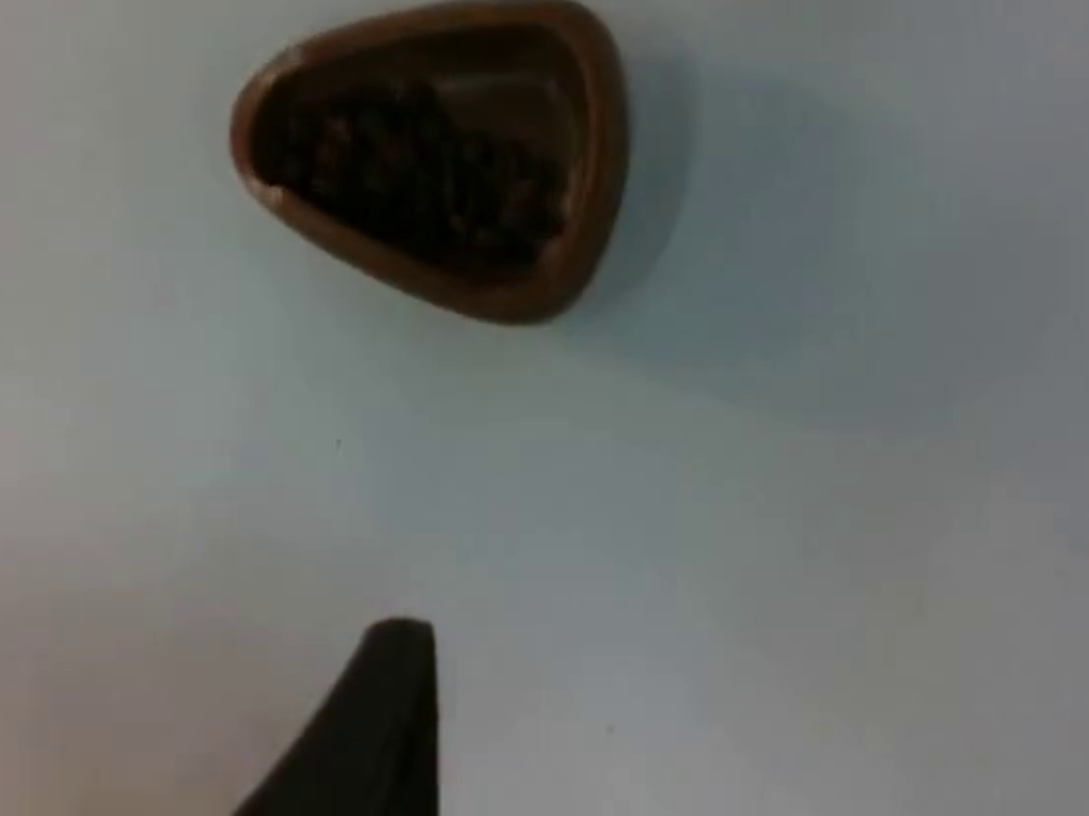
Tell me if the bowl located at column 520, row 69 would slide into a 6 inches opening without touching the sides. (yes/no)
yes
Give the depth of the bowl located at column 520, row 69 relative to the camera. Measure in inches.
11.3 inches
